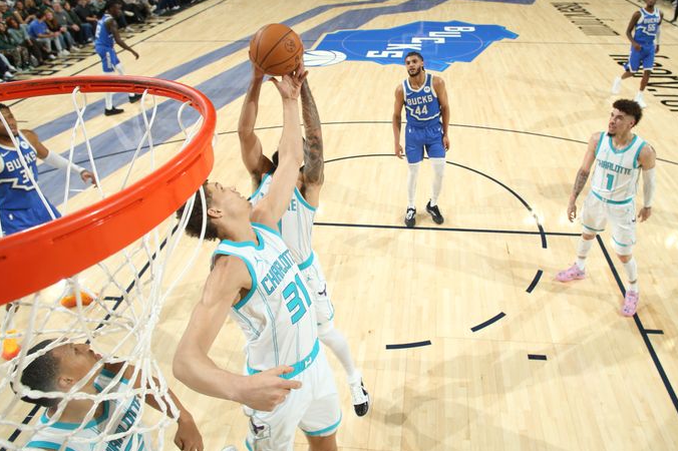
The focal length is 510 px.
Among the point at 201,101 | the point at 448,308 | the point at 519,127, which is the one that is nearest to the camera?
the point at 201,101

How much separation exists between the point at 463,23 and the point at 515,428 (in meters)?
11.5

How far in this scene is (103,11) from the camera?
1337 centimetres

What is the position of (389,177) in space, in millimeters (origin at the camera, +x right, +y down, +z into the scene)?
(605, -569, 6001)

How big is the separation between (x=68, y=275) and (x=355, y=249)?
361 cm

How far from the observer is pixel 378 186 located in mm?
5822

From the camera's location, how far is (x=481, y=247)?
15.7 ft

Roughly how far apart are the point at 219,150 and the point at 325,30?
275 inches

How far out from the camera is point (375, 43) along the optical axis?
11.2 metres

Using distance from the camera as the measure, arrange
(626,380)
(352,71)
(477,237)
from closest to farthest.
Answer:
(626,380), (477,237), (352,71)

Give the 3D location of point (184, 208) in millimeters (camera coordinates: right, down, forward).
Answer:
(-621, -67, 2029)

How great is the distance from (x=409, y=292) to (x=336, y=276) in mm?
664

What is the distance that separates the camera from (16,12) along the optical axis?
427 inches

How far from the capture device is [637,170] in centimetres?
352

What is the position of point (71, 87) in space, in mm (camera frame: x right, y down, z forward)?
(-1382, -714, 2605)

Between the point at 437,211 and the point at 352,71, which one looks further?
the point at 352,71

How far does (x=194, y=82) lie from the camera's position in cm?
934

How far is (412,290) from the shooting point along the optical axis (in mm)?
4306

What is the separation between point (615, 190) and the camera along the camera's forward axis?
3.61 m

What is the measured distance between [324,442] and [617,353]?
93.4 inches

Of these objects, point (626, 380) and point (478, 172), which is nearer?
point (626, 380)

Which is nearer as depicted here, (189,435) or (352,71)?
(189,435)

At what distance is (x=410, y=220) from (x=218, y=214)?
11.0 feet
